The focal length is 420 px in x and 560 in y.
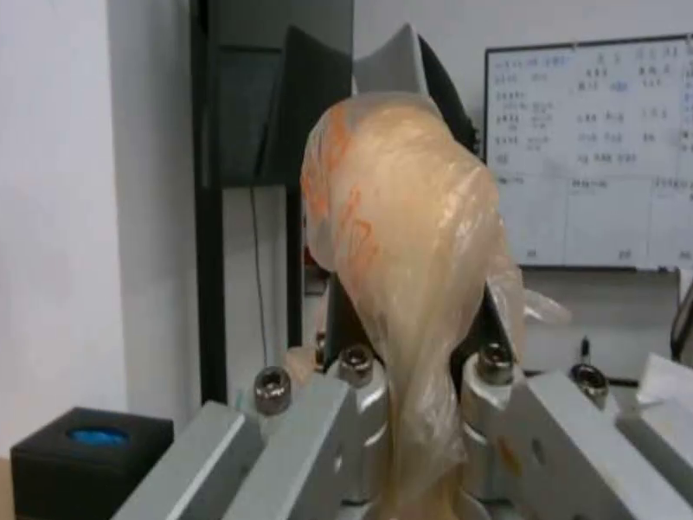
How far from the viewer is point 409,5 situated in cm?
267.5

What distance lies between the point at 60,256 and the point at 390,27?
7.834 feet

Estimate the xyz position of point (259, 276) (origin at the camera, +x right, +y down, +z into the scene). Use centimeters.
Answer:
(-25.3, 3.7, 125.5)

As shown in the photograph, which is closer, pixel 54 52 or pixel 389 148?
pixel 389 148

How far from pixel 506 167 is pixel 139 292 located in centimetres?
222.9

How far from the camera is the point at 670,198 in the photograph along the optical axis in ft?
7.684

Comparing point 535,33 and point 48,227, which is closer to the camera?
point 48,227

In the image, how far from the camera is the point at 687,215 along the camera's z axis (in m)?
2.332

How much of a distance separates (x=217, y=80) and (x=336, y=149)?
0.643 meters

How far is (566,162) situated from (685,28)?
89.3cm

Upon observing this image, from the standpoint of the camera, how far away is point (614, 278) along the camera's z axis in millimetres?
2548

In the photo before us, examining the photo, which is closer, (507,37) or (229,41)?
(229,41)

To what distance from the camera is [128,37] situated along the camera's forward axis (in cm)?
73.2

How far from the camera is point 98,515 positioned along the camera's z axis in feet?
2.111

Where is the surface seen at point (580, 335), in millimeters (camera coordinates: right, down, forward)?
(1501, 363, 2637)

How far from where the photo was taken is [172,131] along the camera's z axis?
0.846m

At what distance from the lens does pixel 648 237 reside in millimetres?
2365

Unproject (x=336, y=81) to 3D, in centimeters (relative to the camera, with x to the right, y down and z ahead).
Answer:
(-3.1, -42.3, 134.0)

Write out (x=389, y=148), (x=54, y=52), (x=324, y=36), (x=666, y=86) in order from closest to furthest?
(x=389, y=148) → (x=54, y=52) → (x=324, y=36) → (x=666, y=86)

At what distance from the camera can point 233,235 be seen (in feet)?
3.639

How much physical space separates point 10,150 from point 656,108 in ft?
9.326

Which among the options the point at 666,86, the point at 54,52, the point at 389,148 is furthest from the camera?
the point at 666,86

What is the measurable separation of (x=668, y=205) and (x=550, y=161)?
2.255ft
